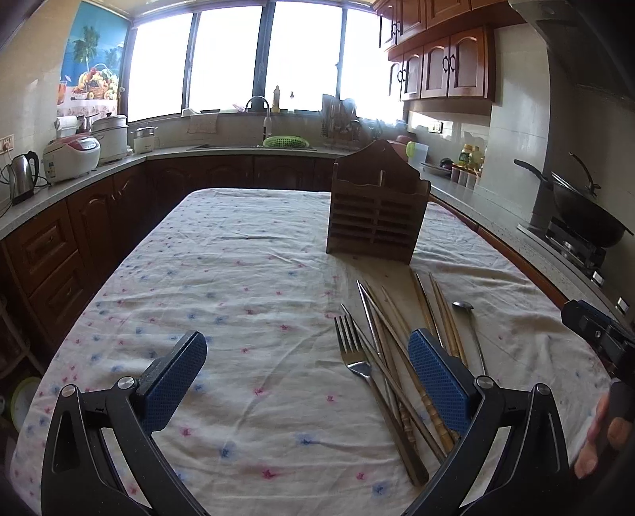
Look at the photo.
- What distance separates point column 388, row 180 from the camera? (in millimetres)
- 372 millimetres.
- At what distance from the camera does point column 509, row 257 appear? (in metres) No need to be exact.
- 0.45 metres.
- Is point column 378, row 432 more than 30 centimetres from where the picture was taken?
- No.
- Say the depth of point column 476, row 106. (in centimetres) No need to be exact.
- 84 centimetres.
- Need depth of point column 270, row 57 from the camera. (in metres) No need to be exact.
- 1.51 metres.
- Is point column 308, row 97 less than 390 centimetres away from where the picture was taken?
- Yes.
